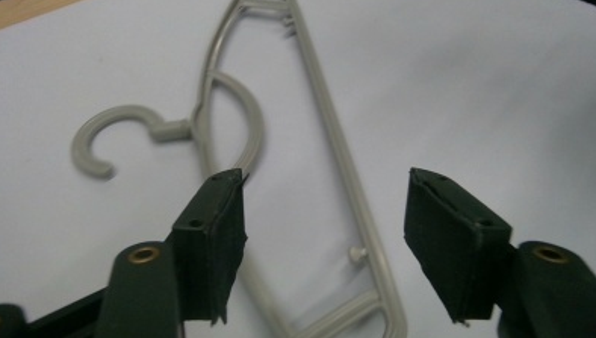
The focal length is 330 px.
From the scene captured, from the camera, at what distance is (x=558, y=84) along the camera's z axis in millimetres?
296

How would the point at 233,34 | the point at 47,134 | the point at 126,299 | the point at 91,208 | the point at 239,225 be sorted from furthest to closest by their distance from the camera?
the point at 233,34 > the point at 47,134 > the point at 91,208 > the point at 239,225 > the point at 126,299

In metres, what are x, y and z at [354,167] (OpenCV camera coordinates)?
(0.040, -0.001, 0.234)

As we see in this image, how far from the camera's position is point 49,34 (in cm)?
29.9

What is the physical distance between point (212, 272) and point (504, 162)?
0.245 metres

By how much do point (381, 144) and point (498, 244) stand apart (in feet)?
0.600

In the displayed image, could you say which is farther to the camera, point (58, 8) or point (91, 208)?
point (58, 8)

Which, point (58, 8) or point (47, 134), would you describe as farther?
point (58, 8)

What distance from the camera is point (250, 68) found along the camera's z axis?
0.944 ft

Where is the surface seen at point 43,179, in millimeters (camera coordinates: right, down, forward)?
(-170, 7, 214)

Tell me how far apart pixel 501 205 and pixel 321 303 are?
141 mm

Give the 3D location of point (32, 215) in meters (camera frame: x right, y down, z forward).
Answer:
(-0.165, 0.029, 0.199)

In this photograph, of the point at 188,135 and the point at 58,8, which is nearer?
the point at 188,135

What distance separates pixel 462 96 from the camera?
282 mm

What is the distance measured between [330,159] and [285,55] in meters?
0.122

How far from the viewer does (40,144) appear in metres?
0.229

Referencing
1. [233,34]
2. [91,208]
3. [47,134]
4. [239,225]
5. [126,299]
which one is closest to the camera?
[126,299]

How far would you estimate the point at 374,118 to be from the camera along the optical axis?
262 millimetres

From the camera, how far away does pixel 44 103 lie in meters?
0.251

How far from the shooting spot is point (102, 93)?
26.1 cm

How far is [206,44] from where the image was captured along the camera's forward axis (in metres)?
0.304

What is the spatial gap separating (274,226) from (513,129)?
206 millimetres

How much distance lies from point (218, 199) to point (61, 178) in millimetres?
191
